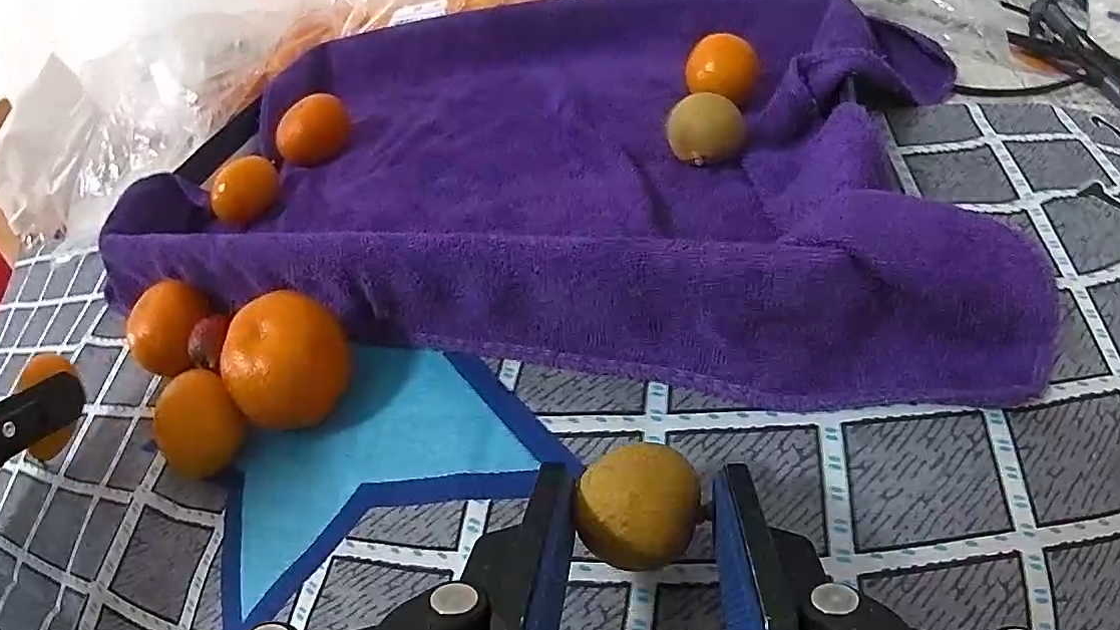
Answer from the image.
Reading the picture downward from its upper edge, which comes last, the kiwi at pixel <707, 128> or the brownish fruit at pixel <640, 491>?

the brownish fruit

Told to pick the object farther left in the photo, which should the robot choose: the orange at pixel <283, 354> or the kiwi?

the orange

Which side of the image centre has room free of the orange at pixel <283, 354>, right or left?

right

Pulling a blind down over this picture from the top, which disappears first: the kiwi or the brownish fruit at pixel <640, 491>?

the kiwi

